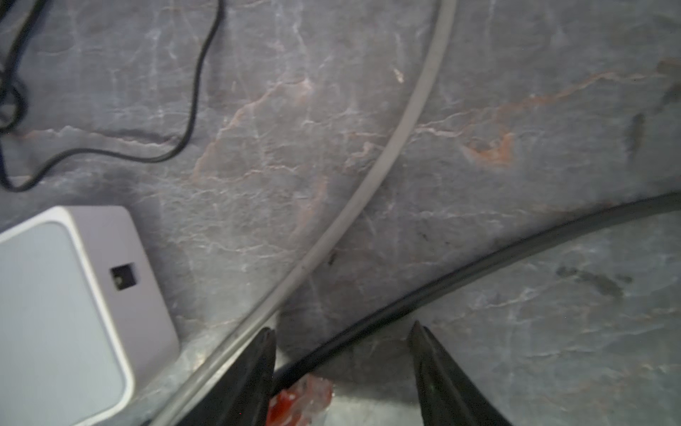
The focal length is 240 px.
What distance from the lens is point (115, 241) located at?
0.093 m

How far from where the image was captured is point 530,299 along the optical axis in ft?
0.312

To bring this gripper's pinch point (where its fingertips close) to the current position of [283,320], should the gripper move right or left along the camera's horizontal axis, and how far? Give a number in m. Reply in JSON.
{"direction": "left", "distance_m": 0.024}

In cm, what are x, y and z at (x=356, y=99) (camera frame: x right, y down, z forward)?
(0.5, -4.0, 9.8)

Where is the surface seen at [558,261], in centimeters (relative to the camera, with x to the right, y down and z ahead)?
(8.5, 2.1, 9.4)

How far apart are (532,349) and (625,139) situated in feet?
0.280

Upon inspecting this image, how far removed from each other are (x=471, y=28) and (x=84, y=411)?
0.193 metres

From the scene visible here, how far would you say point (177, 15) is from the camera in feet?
0.337

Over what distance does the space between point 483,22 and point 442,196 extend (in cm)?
6.7

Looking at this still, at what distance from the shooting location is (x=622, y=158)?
93 millimetres

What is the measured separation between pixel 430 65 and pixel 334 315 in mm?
103

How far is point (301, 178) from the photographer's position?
0.100 m

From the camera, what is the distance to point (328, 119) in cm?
9.9

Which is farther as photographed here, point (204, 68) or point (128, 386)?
point (204, 68)

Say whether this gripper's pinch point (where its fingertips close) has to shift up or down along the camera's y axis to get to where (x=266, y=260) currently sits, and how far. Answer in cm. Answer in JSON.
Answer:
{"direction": "up", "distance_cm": 2.9}

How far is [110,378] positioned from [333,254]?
8.5cm

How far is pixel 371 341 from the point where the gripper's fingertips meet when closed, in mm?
13

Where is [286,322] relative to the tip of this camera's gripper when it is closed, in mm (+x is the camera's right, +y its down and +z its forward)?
(-23, -4, 6)

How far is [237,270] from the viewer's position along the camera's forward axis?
0.332 ft

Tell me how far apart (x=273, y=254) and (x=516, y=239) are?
9.8 centimetres

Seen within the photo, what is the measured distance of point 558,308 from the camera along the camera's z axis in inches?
3.72

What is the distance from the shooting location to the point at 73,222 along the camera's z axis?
83 mm

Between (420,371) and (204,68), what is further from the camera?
(204,68)

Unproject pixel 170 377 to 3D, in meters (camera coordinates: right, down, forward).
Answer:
(-0.075, 0.070, 0.103)
